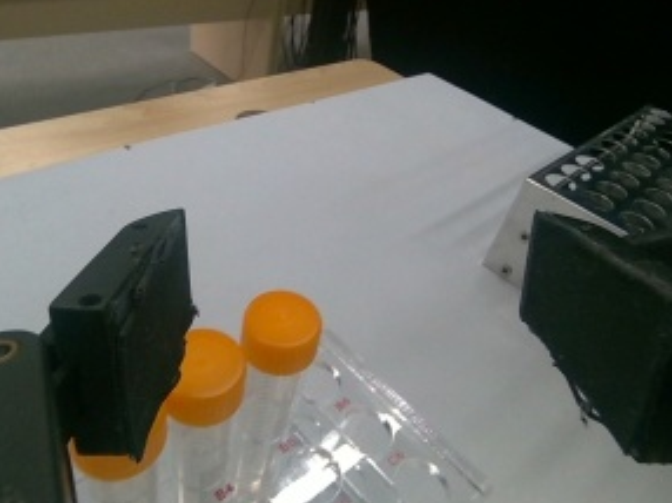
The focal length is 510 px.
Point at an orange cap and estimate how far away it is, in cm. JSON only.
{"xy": [207, 396], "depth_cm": 11.3}
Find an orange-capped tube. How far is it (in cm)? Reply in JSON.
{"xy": [121, 478], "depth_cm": 8.9}
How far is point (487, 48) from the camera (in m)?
1.222
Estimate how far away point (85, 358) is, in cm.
6.6
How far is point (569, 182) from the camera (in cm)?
31.8
